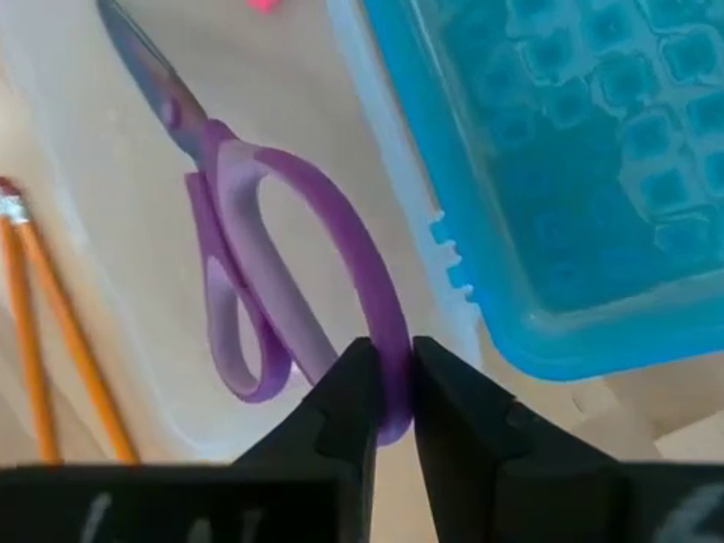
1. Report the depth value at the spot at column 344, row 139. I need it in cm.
17.8 cm.
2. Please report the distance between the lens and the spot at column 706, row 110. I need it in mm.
138 mm.
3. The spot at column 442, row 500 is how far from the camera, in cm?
8.8 cm.
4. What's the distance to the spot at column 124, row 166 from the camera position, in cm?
21.5 cm.
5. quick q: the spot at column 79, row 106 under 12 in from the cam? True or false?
True.
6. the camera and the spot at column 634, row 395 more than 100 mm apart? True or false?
True.
